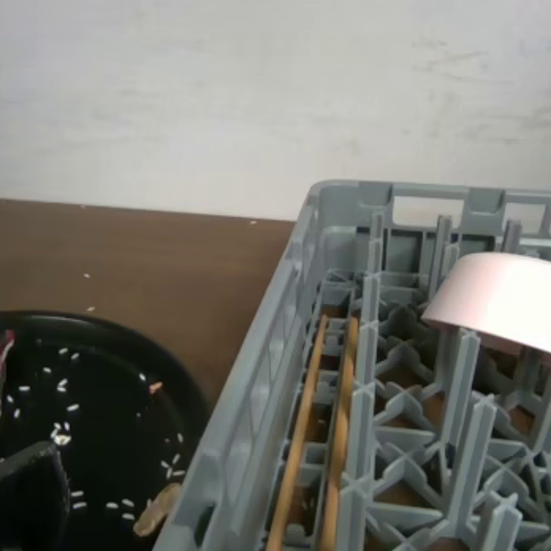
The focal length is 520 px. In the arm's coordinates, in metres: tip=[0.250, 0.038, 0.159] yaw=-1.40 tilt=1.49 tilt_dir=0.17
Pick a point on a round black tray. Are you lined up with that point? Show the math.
Round black tray: pixel (136, 428)
Going straight down, the gripper lands: below the image
Offset right in the image ≈ -0.110 m
Offset up in the image ≈ 0.176 m
Image right, in the arm's axes = (cos(yaw), sin(yaw)) = (cos(-1.40), sin(-1.40)) = (0.170, -0.985)
Image up, in the arm's axes = (-sin(yaw), cos(yaw)) = (0.985, 0.170)
Move = offset right × image right + offset up × image up = -0.110 × (0.170, -0.985) + 0.176 × (0.985, 0.170) = (0.155, 0.138) m
Target = tip + move = (0.250, 0.038) + (0.155, 0.138) = (0.405, 0.176) m
Length of the move = √(0.155² + 0.138²) = 0.208 m
Lined up (within 0.02 m)? 0.208 ≥ 0.02, so no
